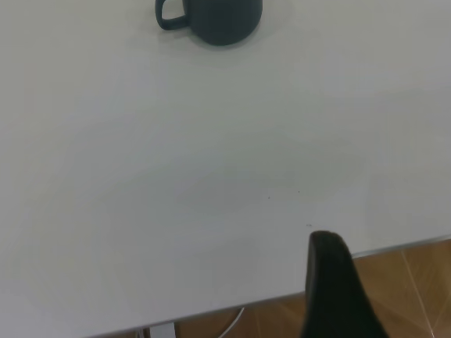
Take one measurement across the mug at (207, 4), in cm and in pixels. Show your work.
Real size ≈ 12.2 cm
Endpoints: (155, 4), (262, 4)
Apparent size = 262 - 155 = 107 px
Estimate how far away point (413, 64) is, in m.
0.54
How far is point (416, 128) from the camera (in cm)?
50.6
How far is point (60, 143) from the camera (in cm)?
52.7
